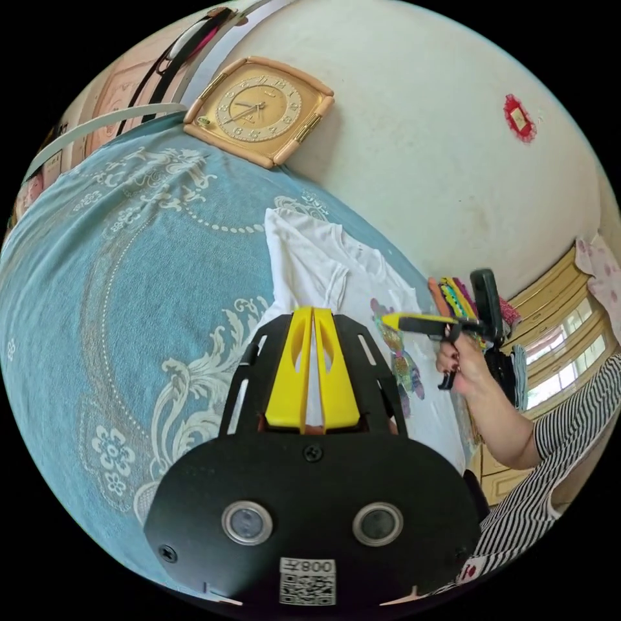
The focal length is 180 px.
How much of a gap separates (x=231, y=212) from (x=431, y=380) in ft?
2.51

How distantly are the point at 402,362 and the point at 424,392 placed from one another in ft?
0.43

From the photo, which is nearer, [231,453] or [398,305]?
[231,453]

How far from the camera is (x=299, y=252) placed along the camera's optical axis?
406 millimetres

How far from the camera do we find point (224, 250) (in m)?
0.29

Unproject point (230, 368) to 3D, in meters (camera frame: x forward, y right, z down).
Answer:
(0.211, -0.102, 0.066)

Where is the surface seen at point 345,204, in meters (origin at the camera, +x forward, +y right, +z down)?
(0.885, 0.189, -0.615)

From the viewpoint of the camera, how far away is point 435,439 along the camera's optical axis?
0.38 metres

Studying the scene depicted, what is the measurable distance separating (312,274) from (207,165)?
1.553 ft

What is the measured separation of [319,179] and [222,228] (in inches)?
29.13

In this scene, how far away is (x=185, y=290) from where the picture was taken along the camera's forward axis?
218 mm

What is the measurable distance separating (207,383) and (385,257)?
0.86 m

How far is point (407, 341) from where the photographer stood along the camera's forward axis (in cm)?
53.8

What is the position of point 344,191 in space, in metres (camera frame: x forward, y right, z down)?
(0.829, 0.176, -0.667)

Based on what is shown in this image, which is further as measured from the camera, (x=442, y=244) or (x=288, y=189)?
(x=442, y=244)

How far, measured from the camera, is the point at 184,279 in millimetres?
223

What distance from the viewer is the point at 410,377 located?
1.484 feet

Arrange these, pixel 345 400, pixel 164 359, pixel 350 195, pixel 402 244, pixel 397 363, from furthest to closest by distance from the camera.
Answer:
pixel 402 244 → pixel 350 195 → pixel 397 363 → pixel 164 359 → pixel 345 400

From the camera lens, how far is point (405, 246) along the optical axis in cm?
107.9

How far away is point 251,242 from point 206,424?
0.33 meters

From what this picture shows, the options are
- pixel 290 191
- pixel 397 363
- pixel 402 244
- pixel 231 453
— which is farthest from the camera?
pixel 402 244

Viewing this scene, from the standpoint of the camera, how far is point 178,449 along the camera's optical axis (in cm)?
12.6

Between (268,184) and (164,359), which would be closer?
(164,359)
